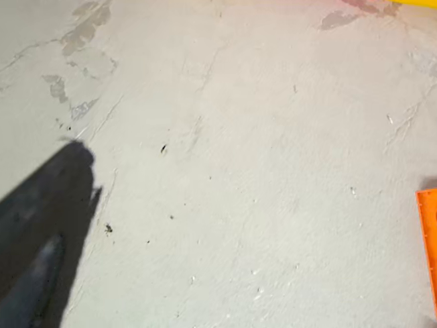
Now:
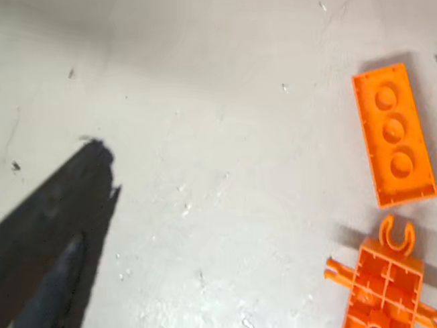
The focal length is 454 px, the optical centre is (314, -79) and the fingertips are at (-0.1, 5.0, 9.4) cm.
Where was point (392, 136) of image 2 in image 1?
out of view
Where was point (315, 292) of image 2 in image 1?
out of view
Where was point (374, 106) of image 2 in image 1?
[435, 221]
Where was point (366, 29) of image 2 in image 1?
[429, 147]
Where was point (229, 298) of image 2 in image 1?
out of view
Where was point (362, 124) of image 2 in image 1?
[423, 237]
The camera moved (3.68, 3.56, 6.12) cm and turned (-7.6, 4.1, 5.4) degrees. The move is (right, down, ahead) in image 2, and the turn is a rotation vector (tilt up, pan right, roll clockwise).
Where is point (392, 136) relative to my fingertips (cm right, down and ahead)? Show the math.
Match in image 1: out of view, so can't triangulate
Estimated depth ≈ 25.1 cm
Right of the camera ≈ 4.3 cm
Down from the camera ≈ 11.1 cm
Offset = (right, down, depth) - fingertips = (4.3, 11.1, 25.1) - (-0.1, 5.0, 9.4) = (4.4, 6.1, 15.7) cm
Between the fingers? no
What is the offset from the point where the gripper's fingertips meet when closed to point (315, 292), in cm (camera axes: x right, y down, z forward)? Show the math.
Match in image 1: out of view, so can't triangulate
Estimated depth ≈ 24.3 cm
Right of the camera ≈ 0.1 cm
Down from the camera ≈ 18.6 cm
Offset = (right, down, depth) - fingertips = (0.1, 18.6, 24.3) - (-0.1, 5.0, 9.4) = (0.2, 13.6, 14.9) cm
Between the fingers? no
